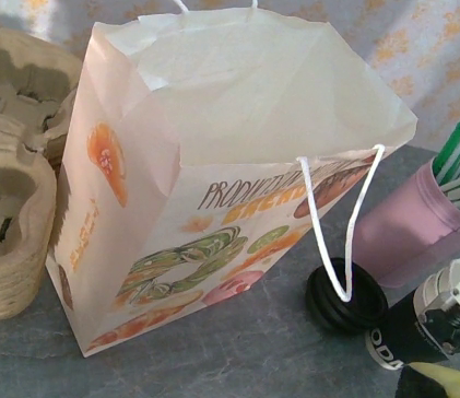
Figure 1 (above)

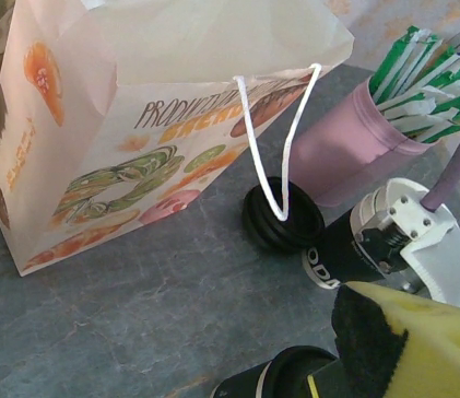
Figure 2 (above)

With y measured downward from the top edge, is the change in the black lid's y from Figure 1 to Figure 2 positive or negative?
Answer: Negative.
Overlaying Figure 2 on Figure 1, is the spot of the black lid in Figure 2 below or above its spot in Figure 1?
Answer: Above.
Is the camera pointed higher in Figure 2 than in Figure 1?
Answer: No.
